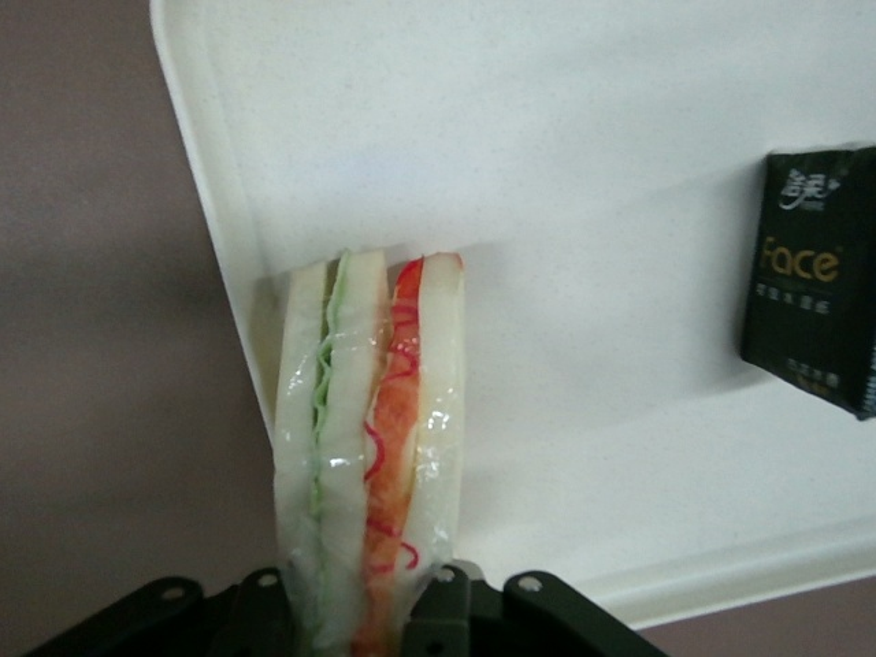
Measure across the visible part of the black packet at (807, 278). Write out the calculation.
True span ≈ 7.4 cm
Opposite edges: (807, 152), (807, 392)
Span in the image = 392 - 152 = 240 px
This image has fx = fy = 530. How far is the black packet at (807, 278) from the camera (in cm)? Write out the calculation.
Distance from the camera = focal length · true span / span in the image = 530 · 7.4 / 240 = 16.3 cm
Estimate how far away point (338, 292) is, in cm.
13.1
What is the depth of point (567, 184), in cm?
18.0
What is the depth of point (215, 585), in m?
0.207
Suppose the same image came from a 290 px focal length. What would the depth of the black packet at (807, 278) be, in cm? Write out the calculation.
Distance from the camera = focal length · true span / span in the image = 290 · 7.4 / 240 = 8.9 cm
